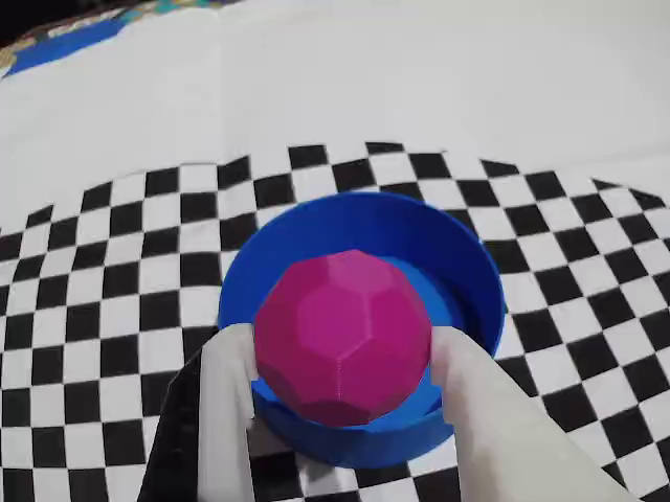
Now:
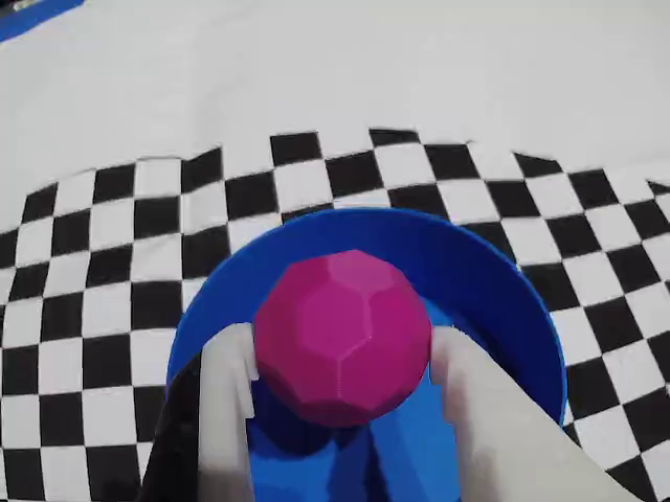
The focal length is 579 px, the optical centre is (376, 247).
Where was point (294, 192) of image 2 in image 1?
[308, 189]
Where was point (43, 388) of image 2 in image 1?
[103, 334]
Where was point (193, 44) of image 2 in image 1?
[220, 74]
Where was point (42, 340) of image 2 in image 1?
[102, 299]
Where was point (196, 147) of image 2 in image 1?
[227, 155]
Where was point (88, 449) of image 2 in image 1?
[141, 378]
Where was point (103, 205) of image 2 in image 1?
[153, 198]
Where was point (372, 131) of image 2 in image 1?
[367, 143]
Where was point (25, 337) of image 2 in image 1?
[87, 297]
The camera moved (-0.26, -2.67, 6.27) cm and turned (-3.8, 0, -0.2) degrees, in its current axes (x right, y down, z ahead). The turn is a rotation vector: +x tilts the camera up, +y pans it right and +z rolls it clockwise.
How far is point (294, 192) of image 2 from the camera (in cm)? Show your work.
Same point in image 1: (308, 189)
Lens distortion: small
With the camera's turn undone = (308, 189) rotated by (3.8, 0, 0.2) degrees = (308, 150)
Disparity in y = 150 - 192 = -42 px
Pixels from centre = 150 - 247 = -97 px
Depth = (focal length * move down - pixels from centre * move ahead) / disparity = (579 * (-2.67) - (-97) * 6.27) / (-42) = (-1545.93 - (-608.19)) / (-42) = -937.74 / (-42) = 22.3 cm
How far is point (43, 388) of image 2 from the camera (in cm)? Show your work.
Same point in image 1: (103, 334)
Lens distortion: too large to triangulate
Depth: about 16.6 cm
